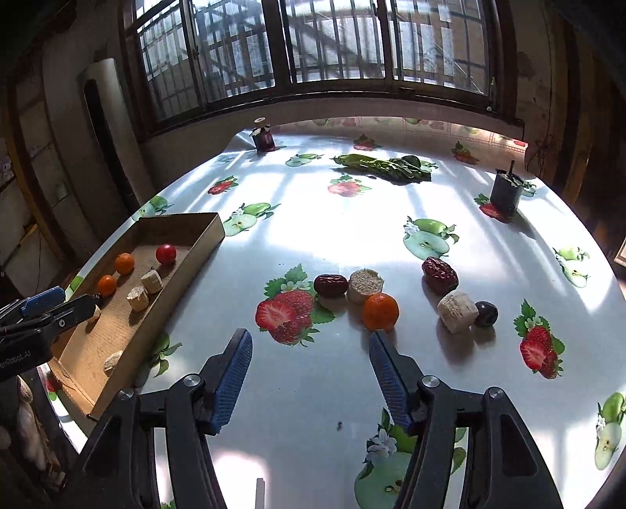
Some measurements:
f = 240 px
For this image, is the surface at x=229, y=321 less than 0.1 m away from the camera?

no

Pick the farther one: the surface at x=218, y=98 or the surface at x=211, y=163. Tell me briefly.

the surface at x=218, y=98

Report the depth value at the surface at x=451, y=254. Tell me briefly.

Depth: 0.250 m.

